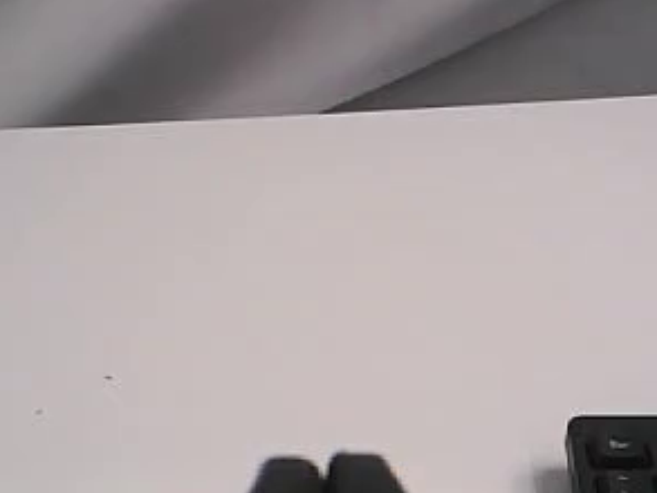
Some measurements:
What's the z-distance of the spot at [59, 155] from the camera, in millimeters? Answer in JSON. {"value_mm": 605}
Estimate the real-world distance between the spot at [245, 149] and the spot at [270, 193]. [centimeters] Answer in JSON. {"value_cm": 5}
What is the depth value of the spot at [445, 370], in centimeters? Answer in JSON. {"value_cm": 45}
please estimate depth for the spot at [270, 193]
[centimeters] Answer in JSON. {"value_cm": 56}
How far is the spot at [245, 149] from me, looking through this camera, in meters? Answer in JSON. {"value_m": 0.60}
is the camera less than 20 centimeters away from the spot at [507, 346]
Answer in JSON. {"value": false}
